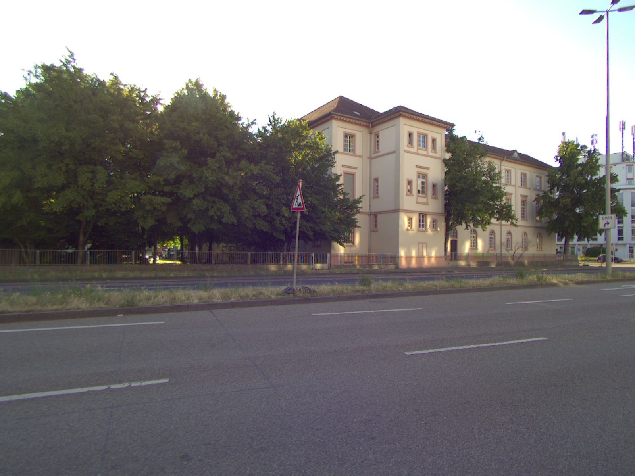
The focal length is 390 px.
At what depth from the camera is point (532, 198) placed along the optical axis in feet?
175

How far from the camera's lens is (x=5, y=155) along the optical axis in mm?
21328

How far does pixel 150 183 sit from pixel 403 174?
21.0 m

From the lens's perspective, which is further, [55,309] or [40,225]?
[40,225]

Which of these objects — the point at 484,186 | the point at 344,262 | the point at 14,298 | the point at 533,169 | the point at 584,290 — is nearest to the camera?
the point at 14,298

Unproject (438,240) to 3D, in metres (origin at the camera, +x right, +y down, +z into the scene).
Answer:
(11.09, 0.19, 36.12)

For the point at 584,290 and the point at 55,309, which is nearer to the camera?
the point at 55,309

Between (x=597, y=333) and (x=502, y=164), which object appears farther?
(x=502, y=164)

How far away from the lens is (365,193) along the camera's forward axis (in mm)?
36375

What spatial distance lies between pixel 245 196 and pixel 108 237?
9.02 meters

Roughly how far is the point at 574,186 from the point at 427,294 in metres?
48.5

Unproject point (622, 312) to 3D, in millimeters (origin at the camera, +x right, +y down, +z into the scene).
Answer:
(7104, 1672, 9280)

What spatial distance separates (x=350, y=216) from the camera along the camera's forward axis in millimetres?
30084

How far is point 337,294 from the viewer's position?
10.6 meters

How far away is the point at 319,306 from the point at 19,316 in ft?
19.2

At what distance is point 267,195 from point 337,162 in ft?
36.9

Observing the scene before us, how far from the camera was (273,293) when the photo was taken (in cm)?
993

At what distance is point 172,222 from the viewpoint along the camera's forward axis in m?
21.8

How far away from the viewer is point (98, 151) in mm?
22058

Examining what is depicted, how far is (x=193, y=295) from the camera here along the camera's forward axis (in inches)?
367

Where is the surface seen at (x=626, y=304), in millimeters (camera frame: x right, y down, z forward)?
(8355, 1727, 10770)

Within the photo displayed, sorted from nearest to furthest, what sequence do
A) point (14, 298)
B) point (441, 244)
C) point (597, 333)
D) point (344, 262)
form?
point (597, 333) < point (14, 298) < point (344, 262) < point (441, 244)

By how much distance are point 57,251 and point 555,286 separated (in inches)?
1220
